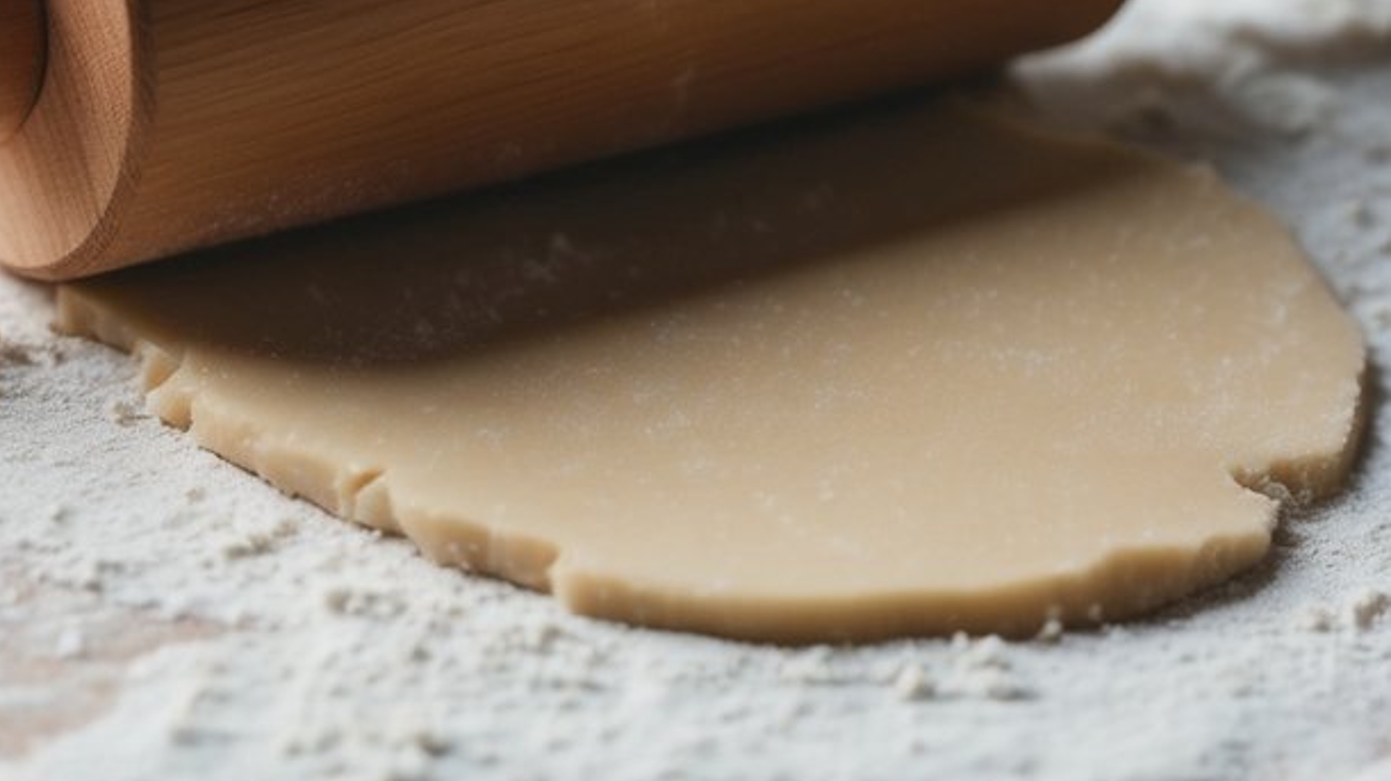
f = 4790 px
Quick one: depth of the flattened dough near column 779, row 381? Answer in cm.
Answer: 70.6 cm
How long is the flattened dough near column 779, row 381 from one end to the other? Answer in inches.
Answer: 7.5 in
